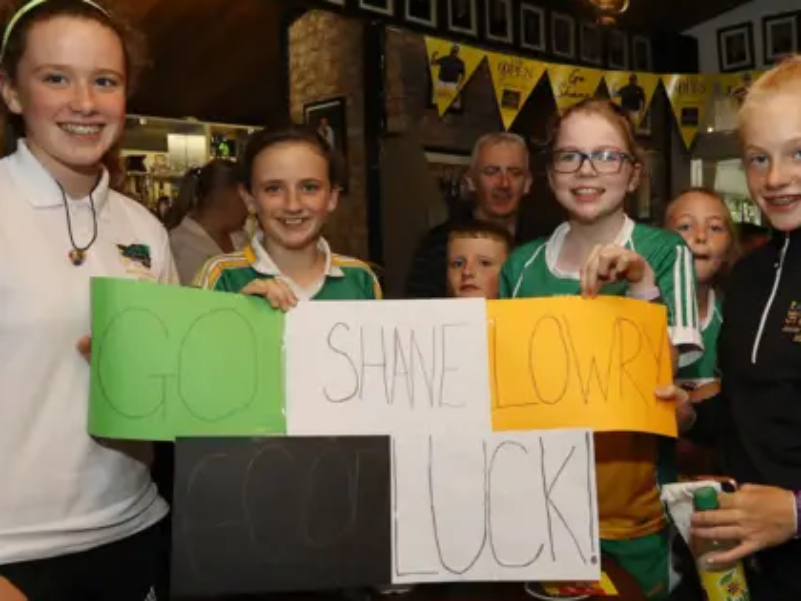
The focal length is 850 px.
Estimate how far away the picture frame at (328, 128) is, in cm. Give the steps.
Edges: (340, 96), (340, 154)
Physical size ≈ 35.4 cm
Apparent size = 154 - 96 = 58 px
Distance = focal length · physical size / apparent size = 850 · 35.4 / 58 = 518.8 cm
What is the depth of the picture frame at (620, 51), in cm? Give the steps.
Edges: (618, 29), (618, 69)
Physical size ≈ 31.2 cm
Apparent size = 69 - 29 = 40 px
Distance = focal length · physical size / apparent size = 850 · 31.2 / 40 = 663.0 cm
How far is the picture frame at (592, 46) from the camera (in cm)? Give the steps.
Edges: (591, 22), (591, 64)
Physical size ≈ 32.1 cm
Apparent size = 64 - 22 = 42 px
Distance = focal length · physical size / apparent size = 850 · 32.1 / 42 = 649.6 cm
